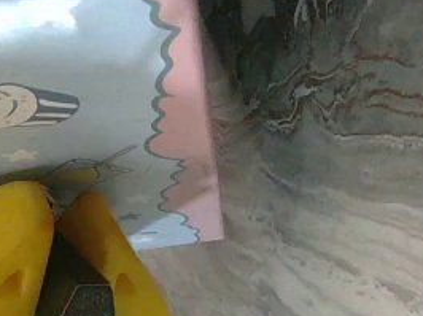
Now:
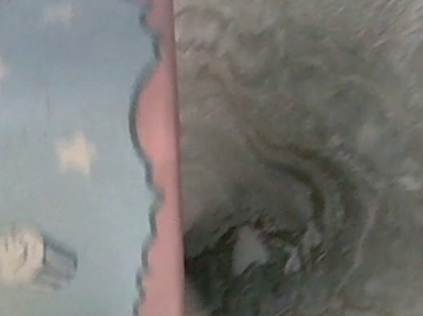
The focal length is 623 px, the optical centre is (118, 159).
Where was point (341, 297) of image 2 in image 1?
[353, 47]
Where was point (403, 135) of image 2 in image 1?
out of view
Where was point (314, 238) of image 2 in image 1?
out of view
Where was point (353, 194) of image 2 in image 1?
out of view
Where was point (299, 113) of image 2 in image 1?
out of view
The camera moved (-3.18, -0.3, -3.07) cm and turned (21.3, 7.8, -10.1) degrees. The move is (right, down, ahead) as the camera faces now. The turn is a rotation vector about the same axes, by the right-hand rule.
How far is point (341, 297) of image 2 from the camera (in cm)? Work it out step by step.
In image 1: (353, 47)
Lens distortion: small
With the camera's turn undone = (353, 47) rotated by (-21.3, -7.8, 10.1) degrees = (258, 315)
Parallax in x = 258 - 341 = -83 px
Pixels from centre = 258 - 118 = 140 px
Depth = (focal length * move right - pixels from centre * move ahead) / parallax = (623 * (-3.18) - 140 * (-3.07)) / (-83) = (-1981.14 - (-429.8)) / (-83) = -1551.34 / (-83) = 18.7 cm
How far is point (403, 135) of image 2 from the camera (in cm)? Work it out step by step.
In image 1: out of view, so can't triangulate
Depth ≈ 17.3 cm
